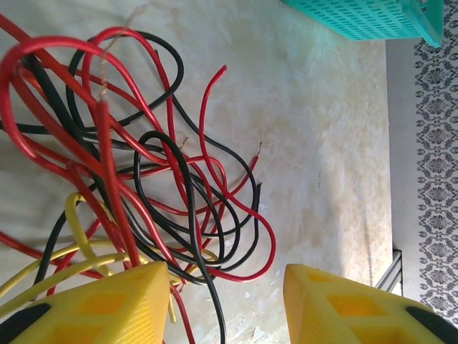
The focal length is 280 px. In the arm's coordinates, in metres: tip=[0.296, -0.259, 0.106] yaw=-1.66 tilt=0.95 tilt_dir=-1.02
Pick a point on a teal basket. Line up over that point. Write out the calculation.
Teal basket: at (358, 19)
Going straight down, the gripper lands at: (105, 242)
Offset right in the picture ≈ 0.232 m
Offset up in the picture ≈ 0.206 m
Picture right, in the arm's axes = (cos(yaw), sin(yaw)) = (cos(-1.66), sin(-1.66)) = (-0.089, -0.996)
Picture up, in the arm's axes = (-sin(yaw), cos(yaw)) = (0.996, -0.089)
Move = offset right × picture right + offset up × picture up = 0.232 × (-0.089, -0.996) + 0.206 × (0.996, -0.089) = (0.185, -0.249) m
Target = tip + move = (0.296, -0.259) + (0.185, -0.249) = (0.481, -0.508) m
Length of the move = √(0.185² + (-0.249)²) = 0.310 m
Lined up before moving (within 0.02 m)? 0.310 ≥ 0.02, so no
